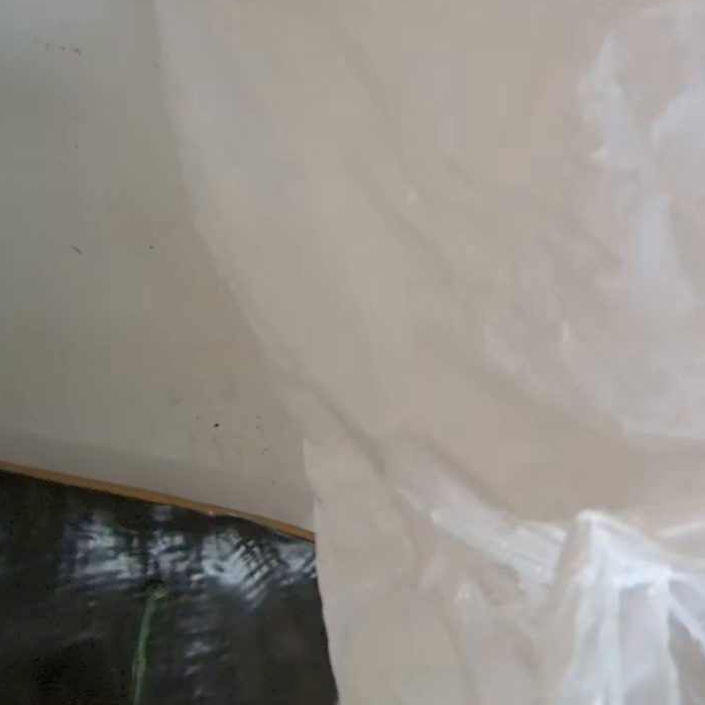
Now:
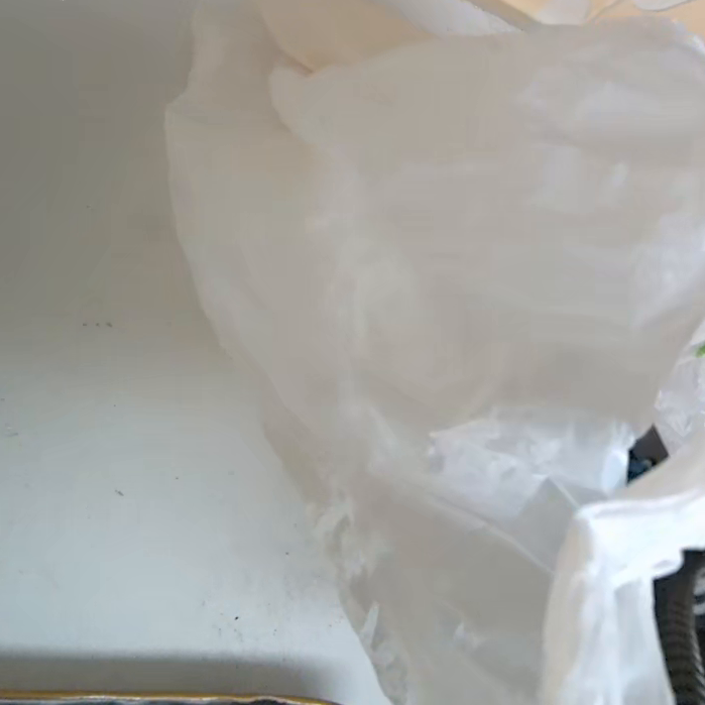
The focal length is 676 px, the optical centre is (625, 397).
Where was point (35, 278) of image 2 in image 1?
out of view
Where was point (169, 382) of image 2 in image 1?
[151, 137]
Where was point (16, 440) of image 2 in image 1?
out of view
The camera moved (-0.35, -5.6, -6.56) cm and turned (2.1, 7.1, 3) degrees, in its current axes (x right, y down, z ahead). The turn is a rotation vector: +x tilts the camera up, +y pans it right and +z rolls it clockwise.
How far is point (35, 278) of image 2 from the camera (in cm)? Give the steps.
In image 1: out of view, so can't triangulate
Depth by eye ≈ 23.9 cm
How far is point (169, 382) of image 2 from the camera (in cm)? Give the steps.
In image 1: (151, 137)
Lens distortion: small, but non-square pixels can throw off triangulation
Depth by eye ≈ 26.3 cm
